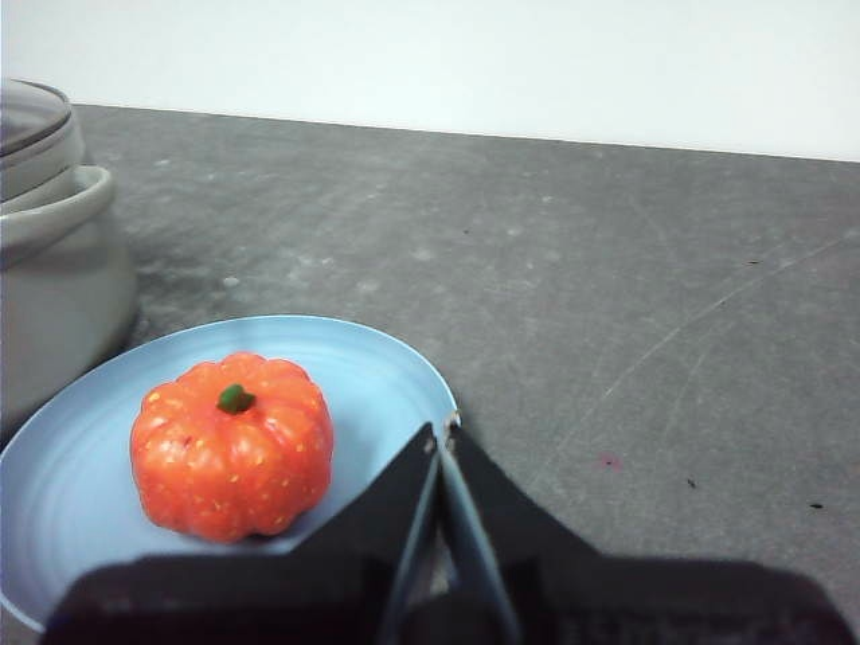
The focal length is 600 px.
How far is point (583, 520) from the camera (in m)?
0.266
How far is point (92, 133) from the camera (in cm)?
76.1
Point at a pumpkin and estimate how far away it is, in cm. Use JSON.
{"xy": [231, 437], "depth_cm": 22.9}
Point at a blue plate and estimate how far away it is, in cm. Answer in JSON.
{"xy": [73, 518], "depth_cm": 26.1}
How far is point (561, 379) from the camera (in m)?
0.348
